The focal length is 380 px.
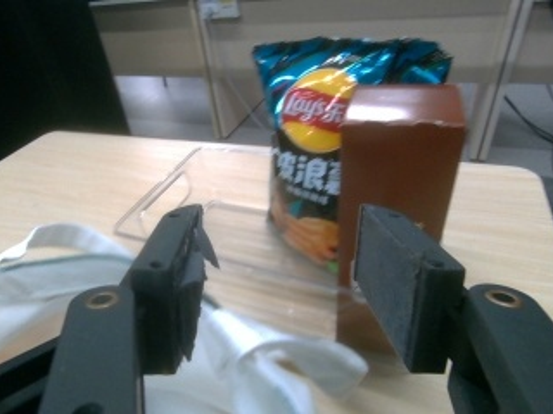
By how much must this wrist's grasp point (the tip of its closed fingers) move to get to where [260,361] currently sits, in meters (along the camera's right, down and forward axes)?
(-0.006, 0.052, 0.029)

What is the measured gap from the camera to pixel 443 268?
0.237 feet

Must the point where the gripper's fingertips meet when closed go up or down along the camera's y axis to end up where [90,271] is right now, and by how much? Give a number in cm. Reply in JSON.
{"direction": "down", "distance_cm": 2.8}

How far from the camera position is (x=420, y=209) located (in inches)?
7.66

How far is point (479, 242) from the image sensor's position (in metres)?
0.380

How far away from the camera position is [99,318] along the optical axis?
5.8cm

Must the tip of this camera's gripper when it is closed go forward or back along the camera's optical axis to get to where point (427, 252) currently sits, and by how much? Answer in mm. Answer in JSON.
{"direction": "back", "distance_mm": 35}

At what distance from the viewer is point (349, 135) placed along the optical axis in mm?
178

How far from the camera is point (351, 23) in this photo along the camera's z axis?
1414mm

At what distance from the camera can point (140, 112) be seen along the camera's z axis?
91.40 inches

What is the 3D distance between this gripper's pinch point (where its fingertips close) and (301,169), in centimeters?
16.9

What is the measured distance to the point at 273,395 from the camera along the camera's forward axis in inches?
5.35

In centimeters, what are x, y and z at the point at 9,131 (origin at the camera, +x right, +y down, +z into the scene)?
(-96.5, -27.2, 127.9)

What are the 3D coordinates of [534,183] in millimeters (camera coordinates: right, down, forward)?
(290, -26, 445)

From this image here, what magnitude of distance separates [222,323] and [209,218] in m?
0.299

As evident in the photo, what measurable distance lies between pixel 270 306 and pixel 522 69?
1.448 meters

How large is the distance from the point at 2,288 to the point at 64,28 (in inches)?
54.62

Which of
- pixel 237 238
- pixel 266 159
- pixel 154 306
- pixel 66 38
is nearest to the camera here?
pixel 154 306

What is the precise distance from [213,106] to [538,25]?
126.5 centimetres

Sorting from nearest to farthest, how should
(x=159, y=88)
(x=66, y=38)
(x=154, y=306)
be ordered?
(x=154, y=306) < (x=66, y=38) < (x=159, y=88)

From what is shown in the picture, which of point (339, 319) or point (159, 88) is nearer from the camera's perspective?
point (339, 319)

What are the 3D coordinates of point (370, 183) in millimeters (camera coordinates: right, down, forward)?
(46, -12, 191)

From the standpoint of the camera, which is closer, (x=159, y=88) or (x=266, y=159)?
(x=266, y=159)

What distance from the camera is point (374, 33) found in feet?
4.653

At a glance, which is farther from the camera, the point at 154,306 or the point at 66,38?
the point at 66,38

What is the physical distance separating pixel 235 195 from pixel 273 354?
0.337 meters

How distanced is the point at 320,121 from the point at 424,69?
72 millimetres
